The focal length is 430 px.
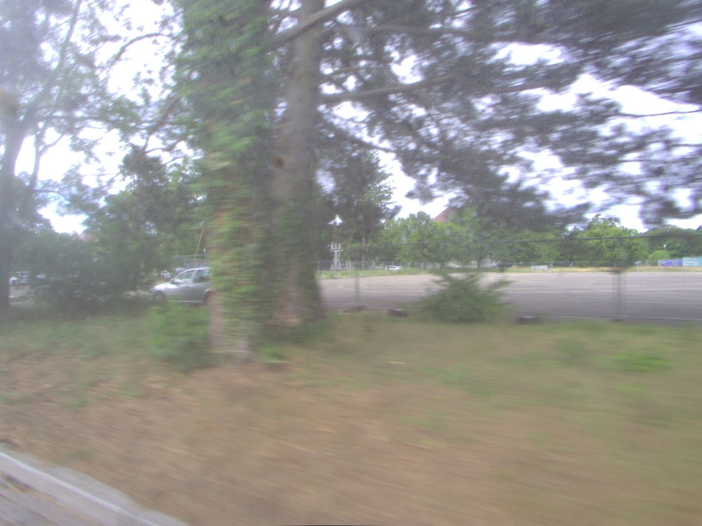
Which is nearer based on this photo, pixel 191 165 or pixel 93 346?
pixel 191 165

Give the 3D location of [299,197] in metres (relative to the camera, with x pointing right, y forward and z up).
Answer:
(-0.90, 7.43, 1.09)

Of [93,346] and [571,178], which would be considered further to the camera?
[571,178]

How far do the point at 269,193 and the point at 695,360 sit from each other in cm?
525

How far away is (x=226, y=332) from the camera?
4.74 m

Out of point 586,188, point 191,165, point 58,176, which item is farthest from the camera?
point 58,176

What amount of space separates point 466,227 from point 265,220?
8.73m

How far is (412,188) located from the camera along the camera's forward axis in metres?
13.5

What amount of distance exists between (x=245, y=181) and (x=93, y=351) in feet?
10.8

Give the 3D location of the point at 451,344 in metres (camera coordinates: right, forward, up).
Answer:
(1.38, 6.02, -1.08)

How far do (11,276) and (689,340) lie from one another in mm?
13613

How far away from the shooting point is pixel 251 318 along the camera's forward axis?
15.8 feet

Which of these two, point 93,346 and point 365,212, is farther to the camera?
point 365,212

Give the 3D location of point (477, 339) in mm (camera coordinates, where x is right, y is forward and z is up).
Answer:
(1985, 6894, -1159)

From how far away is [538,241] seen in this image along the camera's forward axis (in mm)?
9723

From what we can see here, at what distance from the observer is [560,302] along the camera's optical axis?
53.9 ft

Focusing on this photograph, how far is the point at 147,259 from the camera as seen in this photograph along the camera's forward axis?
12229 mm

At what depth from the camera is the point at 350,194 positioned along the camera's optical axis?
14.1 metres

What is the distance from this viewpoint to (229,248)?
4.70 meters

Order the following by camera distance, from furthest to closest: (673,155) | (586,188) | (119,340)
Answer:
1. (586,188)
2. (673,155)
3. (119,340)

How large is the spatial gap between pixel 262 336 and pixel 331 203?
30.7 ft

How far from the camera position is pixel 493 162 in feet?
20.5

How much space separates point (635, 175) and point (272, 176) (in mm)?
6313
